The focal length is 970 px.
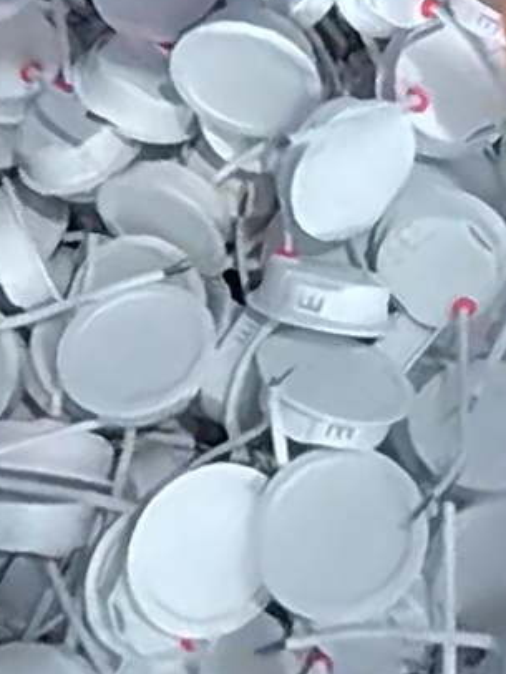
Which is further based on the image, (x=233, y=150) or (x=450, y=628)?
(x=233, y=150)

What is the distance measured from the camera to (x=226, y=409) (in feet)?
1.536

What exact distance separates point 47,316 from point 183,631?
16.2 centimetres

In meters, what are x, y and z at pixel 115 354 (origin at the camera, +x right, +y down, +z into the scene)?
(-0.064, 0.006, 0.476)

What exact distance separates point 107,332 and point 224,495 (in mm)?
97

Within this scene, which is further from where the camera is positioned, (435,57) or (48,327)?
(48,327)

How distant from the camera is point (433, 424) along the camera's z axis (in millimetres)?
446

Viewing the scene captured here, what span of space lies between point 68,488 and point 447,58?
275 millimetres

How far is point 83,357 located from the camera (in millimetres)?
475

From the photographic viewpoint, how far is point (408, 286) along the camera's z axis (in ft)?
1.572

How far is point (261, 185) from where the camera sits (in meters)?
0.513

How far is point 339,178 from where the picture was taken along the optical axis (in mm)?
457

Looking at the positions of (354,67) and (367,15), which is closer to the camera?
(367,15)

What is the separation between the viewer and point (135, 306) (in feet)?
1.597

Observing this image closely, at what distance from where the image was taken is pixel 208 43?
441 mm

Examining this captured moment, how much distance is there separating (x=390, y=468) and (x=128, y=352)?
0.135 meters

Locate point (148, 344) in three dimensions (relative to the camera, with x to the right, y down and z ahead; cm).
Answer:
(-4.9, 0.2, 47.7)

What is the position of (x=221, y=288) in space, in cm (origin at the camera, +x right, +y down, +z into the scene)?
(-1.6, -2.7, 52.0)

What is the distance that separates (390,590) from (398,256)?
154 mm

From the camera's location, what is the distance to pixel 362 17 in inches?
17.69

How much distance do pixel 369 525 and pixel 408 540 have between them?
1.8 cm
